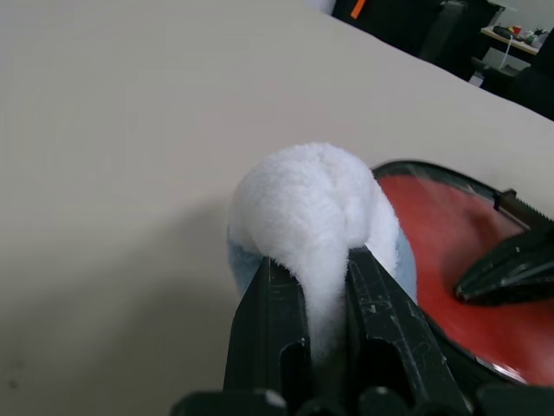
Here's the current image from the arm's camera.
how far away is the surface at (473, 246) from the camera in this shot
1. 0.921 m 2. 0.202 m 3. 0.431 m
2
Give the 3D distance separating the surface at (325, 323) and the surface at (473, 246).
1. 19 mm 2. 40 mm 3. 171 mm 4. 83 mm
3
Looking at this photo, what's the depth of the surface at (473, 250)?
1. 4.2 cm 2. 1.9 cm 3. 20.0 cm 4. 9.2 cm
3
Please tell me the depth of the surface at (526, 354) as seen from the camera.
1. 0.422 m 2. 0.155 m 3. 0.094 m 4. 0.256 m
2
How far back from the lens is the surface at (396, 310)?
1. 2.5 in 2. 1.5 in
1
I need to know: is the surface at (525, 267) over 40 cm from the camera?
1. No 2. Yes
1
